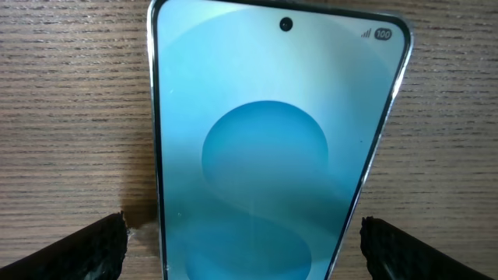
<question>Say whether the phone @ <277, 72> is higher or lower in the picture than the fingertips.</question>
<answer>higher</answer>
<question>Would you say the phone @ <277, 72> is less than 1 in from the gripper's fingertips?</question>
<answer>no</answer>
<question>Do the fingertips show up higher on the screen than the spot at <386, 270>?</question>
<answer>yes</answer>
